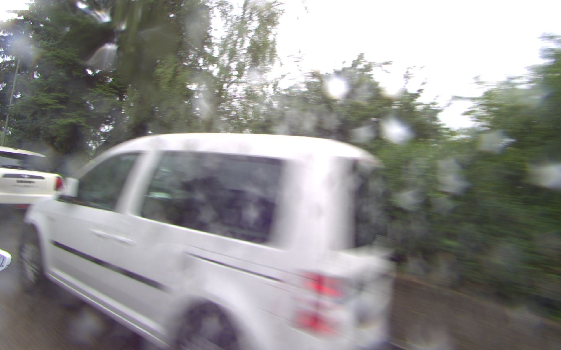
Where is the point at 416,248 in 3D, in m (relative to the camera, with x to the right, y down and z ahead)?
(2.40, 1.12, 5.14)

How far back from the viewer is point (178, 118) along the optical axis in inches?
394

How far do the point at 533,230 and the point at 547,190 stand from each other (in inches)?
34.4

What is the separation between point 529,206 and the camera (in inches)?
175

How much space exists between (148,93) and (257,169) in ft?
39.3

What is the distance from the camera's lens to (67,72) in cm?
1208

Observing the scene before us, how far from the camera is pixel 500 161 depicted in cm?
453

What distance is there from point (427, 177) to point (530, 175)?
1.44m

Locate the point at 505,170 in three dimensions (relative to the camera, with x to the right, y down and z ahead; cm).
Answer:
(343, -18, 442)

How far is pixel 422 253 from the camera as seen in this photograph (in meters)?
5.21

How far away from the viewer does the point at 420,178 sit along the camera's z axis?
5.29 m

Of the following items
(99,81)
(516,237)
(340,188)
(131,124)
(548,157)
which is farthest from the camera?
(99,81)

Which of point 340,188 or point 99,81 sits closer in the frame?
point 340,188

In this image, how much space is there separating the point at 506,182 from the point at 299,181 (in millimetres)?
4940

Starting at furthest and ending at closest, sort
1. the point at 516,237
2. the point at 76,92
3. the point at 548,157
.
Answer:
the point at 76,92 > the point at 548,157 > the point at 516,237

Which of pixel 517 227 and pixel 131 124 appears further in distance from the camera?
pixel 131 124

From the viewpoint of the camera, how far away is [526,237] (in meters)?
4.12

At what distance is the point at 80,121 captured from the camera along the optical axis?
33.6ft

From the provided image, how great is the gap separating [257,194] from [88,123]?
11.9m

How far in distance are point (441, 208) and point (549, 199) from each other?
1.58m

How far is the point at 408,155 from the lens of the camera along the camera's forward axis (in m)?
5.45

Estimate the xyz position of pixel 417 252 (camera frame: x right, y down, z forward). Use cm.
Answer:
(242, 119, 513)

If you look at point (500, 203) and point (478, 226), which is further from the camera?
point (478, 226)
